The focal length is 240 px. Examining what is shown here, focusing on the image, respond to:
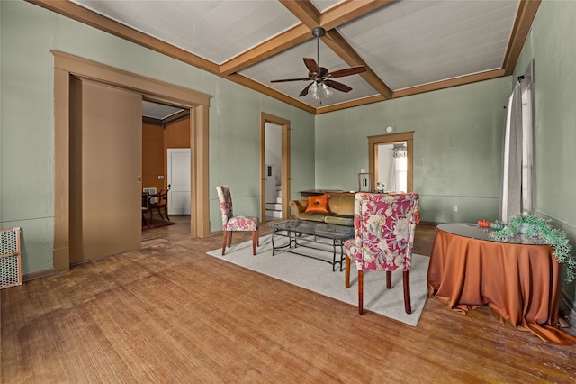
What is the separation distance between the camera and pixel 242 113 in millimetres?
5234

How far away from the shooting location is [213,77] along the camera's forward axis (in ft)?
15.3

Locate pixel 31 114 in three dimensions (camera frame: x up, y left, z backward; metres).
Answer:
(0.87, 2.86, -2.70)

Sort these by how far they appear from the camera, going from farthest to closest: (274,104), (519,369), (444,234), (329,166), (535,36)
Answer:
(329,166) → (274,104) → (535,36) → (444,234) → (519,369)

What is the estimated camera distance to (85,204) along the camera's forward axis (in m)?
3.27

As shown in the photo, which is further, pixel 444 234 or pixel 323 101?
pixel 323 101

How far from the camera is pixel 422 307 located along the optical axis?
2.08m

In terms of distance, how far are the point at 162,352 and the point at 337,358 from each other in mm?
1109

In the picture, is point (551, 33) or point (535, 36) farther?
point (535, 36)

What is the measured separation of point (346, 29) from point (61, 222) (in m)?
4.51

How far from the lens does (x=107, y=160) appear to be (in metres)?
3.45

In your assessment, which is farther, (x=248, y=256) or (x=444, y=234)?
(x=248, y=256)

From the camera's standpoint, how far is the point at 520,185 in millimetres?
3174

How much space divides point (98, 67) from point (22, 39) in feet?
2.25

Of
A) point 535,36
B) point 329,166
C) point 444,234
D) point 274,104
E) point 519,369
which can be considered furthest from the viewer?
point 329,166

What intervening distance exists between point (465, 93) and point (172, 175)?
26.3ft

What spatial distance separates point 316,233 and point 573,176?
2317 millimetres

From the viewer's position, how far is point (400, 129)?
6125mm

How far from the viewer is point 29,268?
8.80ft

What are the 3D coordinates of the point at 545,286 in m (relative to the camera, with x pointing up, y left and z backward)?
(-0.67, -1.83, -1.72)

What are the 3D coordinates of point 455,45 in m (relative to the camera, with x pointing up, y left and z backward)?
(2.38, -2.73, -3.95)

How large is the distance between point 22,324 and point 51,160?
1869 mm

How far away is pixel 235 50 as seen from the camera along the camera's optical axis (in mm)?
4078
